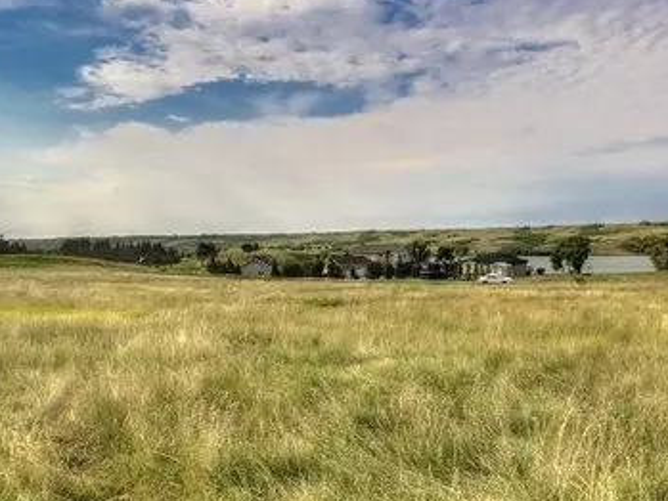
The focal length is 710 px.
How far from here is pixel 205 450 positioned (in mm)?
6719

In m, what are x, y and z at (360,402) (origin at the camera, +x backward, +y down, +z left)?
(-9.18, 1.97, -0.35)

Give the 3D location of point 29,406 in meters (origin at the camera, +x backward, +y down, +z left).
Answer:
(-9.72, 2.09, 4.05)

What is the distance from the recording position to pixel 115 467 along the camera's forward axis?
6937mm

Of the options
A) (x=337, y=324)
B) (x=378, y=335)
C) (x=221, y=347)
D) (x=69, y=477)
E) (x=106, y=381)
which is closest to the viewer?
(x=69, y=477)

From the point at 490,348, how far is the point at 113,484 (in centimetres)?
905

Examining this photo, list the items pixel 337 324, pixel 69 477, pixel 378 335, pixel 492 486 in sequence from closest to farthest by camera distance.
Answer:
pixel 492 486 → pixel 69 477 → pixel 378 335 → pixel 337 324

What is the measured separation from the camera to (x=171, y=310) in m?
29.0

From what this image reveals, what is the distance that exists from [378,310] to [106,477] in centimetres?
2177

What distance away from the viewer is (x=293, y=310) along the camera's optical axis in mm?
27444

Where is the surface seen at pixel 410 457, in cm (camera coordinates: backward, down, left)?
(-669, 197, -73)

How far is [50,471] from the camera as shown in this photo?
644 centimetres

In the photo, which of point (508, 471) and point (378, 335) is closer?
point (508, 471)

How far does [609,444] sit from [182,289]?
58.5 metres

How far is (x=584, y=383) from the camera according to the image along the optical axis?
10.0 m

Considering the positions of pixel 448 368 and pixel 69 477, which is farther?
pixel 448 368

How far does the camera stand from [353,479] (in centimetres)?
609

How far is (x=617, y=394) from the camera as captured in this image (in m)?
8.99

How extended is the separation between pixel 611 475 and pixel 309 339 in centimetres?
1237

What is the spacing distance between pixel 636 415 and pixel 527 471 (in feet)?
7.97

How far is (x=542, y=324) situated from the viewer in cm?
1949

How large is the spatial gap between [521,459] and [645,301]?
110 feet

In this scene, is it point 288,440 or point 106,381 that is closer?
point 288,440
